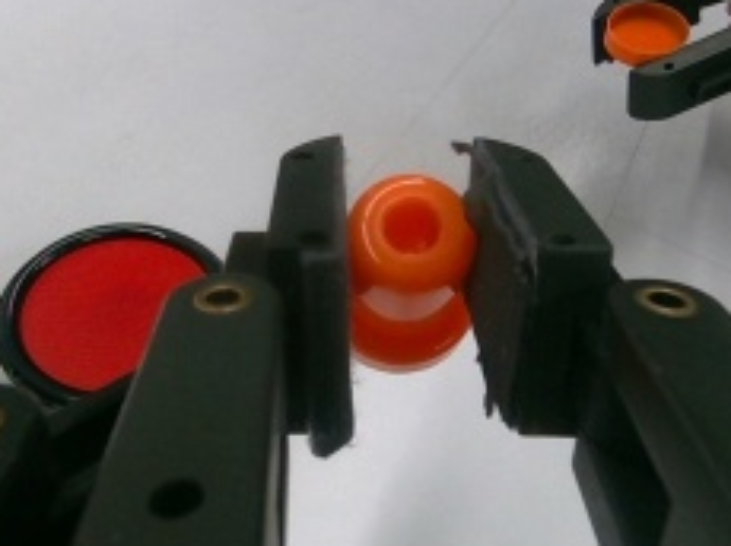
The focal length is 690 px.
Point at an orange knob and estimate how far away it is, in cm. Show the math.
Pixel: (411, 239)
Endpoints: (413, 176), (413, 369)
Size in pixels = 369 - 176 = 193 px
True size ≈ 3.0 cm
Depth = focal length × true size / size in pixels = 690 × 3.0 / 193 = 10.7 cm
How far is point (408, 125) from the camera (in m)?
0.300
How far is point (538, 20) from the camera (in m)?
0.381
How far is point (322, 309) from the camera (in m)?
0.080
